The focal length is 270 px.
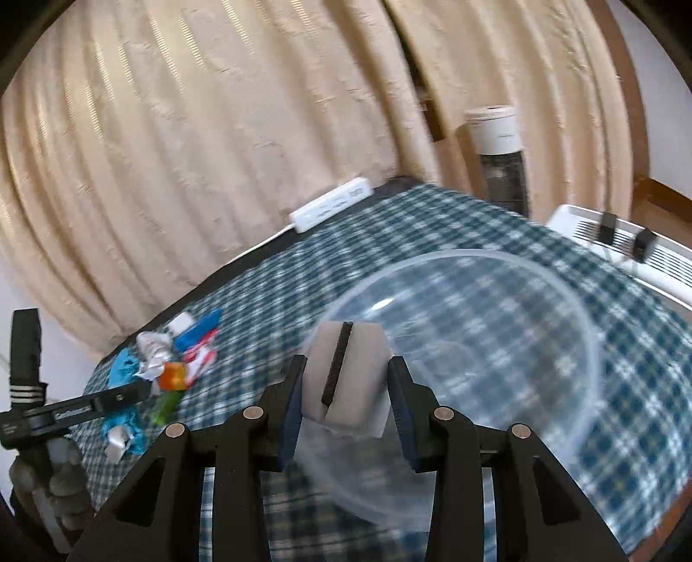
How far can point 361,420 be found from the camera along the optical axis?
3.52 inches

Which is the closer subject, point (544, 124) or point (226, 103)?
point (226, 103)

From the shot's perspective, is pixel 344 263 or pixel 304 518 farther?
pixel 344 263

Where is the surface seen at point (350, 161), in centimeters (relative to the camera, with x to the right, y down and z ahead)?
(0.8, -28.9, 53.5)

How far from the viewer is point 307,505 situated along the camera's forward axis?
141mm

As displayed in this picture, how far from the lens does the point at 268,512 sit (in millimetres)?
143

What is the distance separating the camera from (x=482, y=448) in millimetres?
63

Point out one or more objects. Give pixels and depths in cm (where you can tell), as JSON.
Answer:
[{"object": "white heater", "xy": [627, 247]}, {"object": "clear plastic bowl", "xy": [498, 346]}, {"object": "cylindrical appliance", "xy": [498, 151], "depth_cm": 43.9}]

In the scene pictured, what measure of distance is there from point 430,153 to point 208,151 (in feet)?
1.55

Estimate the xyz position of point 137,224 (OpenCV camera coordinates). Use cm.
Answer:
(-50.0, -16.4, 47.7)

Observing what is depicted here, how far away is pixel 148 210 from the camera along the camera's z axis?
0.47 metres

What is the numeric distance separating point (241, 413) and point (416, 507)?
124 mm

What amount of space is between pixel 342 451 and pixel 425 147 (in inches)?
21.88

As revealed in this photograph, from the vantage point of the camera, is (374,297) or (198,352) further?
(198,352)

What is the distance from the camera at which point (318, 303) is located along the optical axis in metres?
0.32

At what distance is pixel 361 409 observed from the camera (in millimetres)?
90

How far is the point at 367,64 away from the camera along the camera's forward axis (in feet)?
1.37

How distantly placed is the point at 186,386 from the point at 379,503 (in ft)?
0.96
